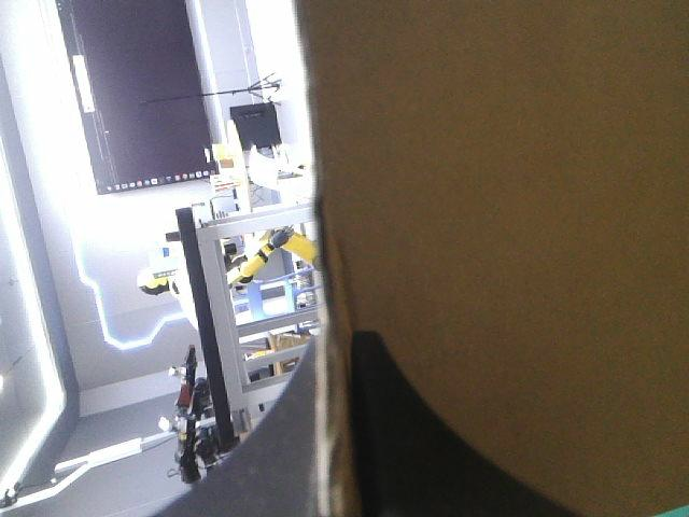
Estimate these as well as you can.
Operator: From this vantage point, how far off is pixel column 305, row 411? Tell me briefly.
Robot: Looks like 0.08 m.
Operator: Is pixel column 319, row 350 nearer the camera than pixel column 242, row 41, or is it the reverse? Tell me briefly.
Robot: Pixel column 319, row 350 is the nearer one.
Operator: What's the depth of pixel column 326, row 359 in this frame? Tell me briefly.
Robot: Approximately 0.10 m.
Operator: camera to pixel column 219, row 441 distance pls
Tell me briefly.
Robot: 2.01 m or so.
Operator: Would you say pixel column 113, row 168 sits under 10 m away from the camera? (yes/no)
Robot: yes
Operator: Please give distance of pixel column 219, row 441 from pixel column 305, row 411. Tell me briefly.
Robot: Roughly 2.12 m.
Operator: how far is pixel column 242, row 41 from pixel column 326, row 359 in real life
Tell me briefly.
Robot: They're about 5.56 m apart.
